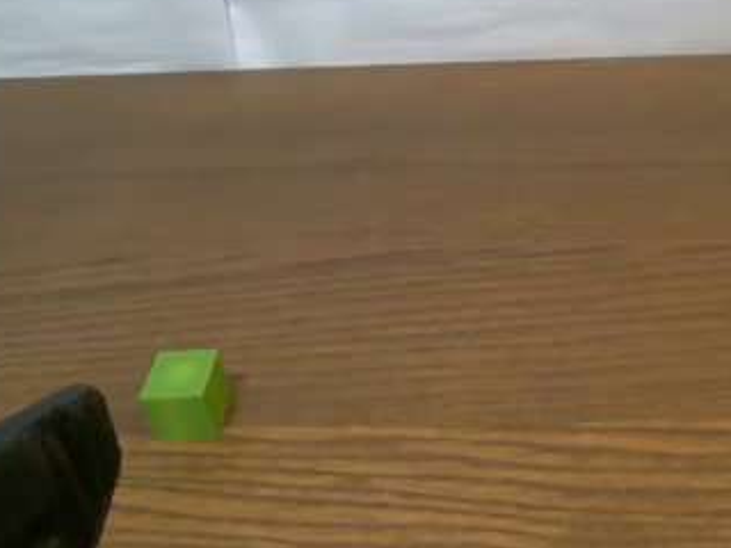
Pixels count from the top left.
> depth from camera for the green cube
roughly 309 mm
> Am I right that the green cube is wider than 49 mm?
no
